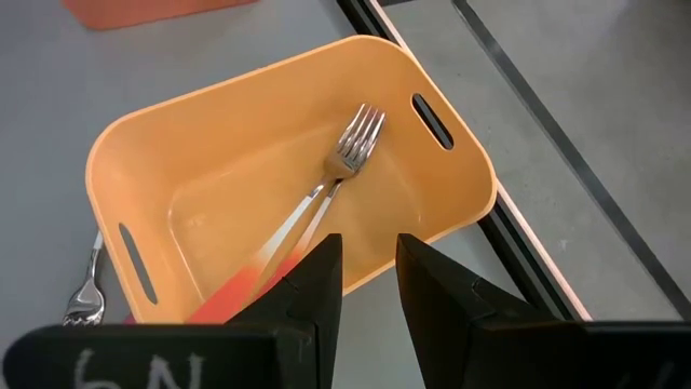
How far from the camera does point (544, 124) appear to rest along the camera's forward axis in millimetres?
1444

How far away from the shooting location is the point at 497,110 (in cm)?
143.2

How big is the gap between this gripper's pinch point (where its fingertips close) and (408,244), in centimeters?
1.3

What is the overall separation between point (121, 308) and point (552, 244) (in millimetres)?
1346

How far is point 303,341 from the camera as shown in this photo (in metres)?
0.044

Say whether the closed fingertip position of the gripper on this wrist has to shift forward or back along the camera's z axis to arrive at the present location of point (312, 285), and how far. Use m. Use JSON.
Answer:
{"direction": "back", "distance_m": 0.038}

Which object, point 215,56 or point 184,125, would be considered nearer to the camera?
point 184,125

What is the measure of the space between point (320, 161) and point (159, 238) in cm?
12.6

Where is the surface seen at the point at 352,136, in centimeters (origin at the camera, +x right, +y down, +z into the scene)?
(0.7, -4.4, 27.5)

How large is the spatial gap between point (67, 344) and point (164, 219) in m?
0.223

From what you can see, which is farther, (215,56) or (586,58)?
(586,58)

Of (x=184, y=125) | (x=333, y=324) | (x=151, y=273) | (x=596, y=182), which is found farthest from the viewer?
(x=596, y=182)

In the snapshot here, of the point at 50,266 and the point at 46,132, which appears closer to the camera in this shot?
the point at 50,266

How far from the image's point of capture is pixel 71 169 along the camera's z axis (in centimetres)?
25.0

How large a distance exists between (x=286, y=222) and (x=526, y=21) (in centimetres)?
190.5

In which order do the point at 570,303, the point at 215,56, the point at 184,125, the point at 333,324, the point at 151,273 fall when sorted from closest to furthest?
the point at 333,324
the point at 151,273
the point at 184,125
the point at 570,303
the point at 215,56

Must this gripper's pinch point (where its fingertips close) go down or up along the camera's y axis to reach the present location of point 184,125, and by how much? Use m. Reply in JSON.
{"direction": "up", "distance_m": 0.059}

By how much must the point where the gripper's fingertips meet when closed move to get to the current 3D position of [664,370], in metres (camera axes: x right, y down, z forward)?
(0.023, 0.000, -0.073)

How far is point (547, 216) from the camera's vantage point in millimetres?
1276

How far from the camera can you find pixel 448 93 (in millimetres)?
1426

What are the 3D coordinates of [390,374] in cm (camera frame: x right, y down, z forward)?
(3.1, 12.1, 23.1)

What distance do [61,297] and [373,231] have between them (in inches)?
8.22

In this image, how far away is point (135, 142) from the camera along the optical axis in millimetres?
197

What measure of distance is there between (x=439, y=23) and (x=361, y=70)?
154.7 centimetres

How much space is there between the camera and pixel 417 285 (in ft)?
0.294

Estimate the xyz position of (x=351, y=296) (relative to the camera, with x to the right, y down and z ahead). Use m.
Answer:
(0.005, 0.073, 0.246)

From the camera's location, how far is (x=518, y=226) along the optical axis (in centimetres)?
27.3
